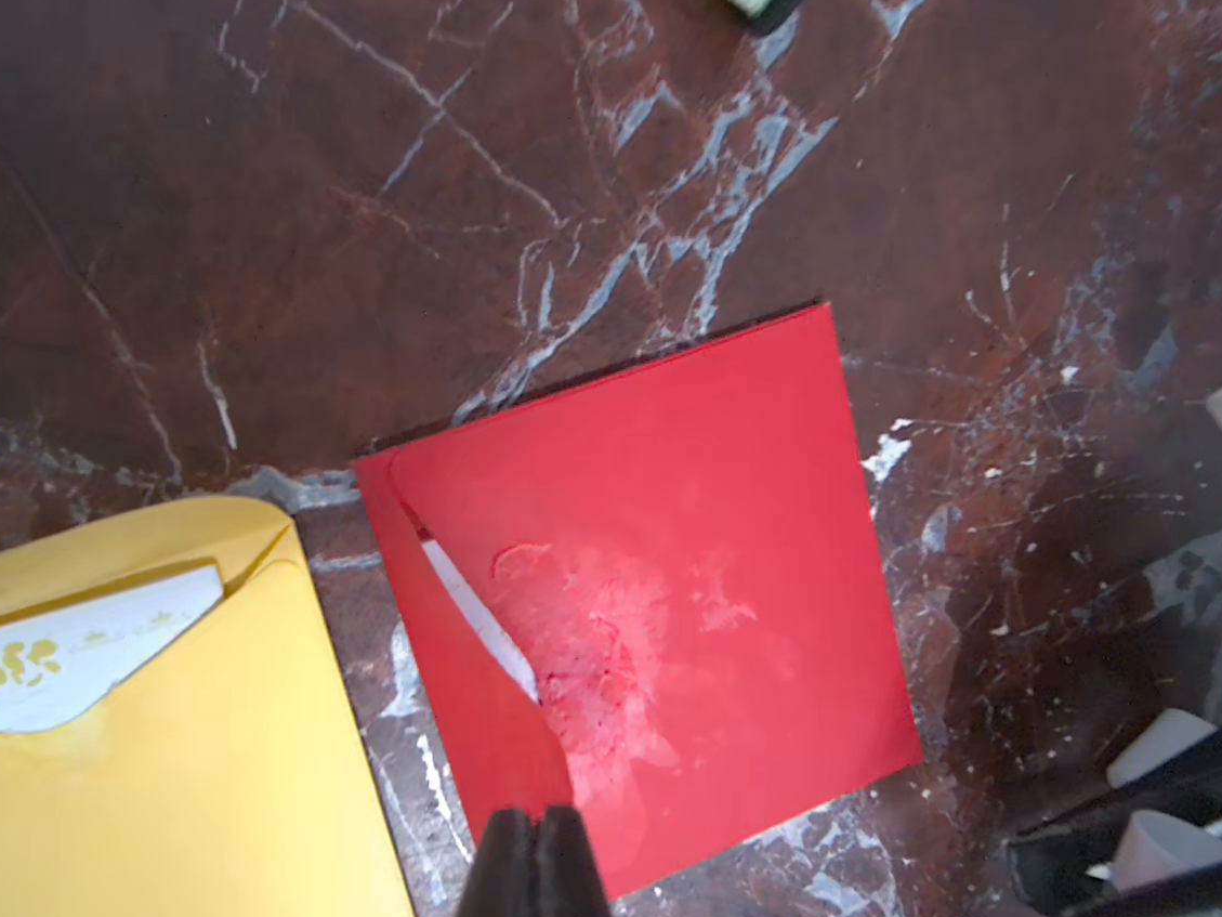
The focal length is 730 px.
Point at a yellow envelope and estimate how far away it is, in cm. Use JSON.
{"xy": [117, 899], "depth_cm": 15.1}
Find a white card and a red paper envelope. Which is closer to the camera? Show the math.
White card: at (15, 677), depth ≈ 14.0 cm
Red paper envelope: at (651, 514), depth ≈ 16.1 cm
Depths: 14.0 < 16.1
Answer: white card
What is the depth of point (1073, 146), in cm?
17.3
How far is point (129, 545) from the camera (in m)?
0.141
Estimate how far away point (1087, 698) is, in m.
0.191
